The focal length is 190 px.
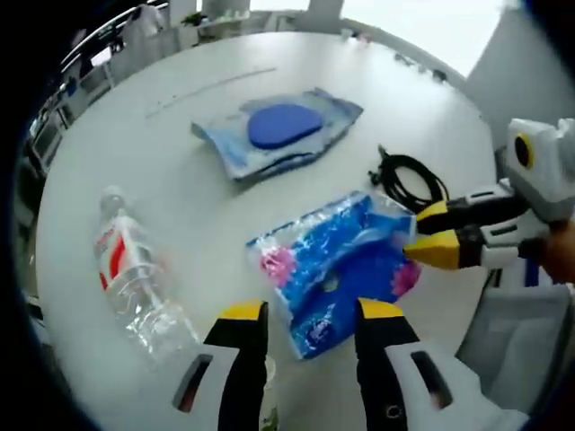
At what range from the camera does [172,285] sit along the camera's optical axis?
5.05 inches

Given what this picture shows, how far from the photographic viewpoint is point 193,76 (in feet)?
0.949

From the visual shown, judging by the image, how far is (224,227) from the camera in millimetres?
161

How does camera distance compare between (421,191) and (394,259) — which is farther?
(421,191)

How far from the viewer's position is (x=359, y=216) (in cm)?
17.4

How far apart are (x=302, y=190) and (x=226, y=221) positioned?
79 millimetres

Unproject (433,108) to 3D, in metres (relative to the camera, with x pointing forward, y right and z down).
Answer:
(0.417, 0.398, -0.353)

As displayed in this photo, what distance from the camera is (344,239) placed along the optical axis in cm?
16.0

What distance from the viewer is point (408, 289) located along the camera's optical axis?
0.154m

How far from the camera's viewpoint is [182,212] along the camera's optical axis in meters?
0.159

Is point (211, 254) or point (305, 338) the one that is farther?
point (211, 254)

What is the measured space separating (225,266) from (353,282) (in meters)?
0.106

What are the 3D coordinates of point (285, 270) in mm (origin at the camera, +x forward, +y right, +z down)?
(147, -16, 39)

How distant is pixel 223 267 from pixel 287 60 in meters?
0.515

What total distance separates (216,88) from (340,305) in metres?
0.391

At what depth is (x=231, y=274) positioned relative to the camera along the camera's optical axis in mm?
144

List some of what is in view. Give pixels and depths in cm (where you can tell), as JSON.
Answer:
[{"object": "blue plastic bag", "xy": [333, 269], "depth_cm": 14.3}, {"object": "white table", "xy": [198, 197], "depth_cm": 16.8}, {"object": "clear water bottle", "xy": [126, 269]}]

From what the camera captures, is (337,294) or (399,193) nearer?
(337,294)
